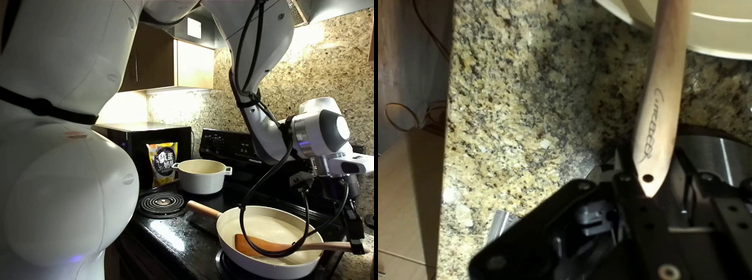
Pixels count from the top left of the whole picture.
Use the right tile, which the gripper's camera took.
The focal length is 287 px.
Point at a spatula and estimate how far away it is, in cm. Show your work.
Location: (661, 95)
Edges: (644, 94), (680, 99)
Apparent size = sqrt((680 - 644)^2 + (99 - 94)^2) = 36 px
Physical size ≈ 1.9 cm
Depth = focal length * physical size / apparent size = 287 * 1.9 / 36 = 15.1 cm
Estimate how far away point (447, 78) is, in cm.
137.8
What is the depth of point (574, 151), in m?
0.381
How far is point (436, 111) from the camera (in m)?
1.519
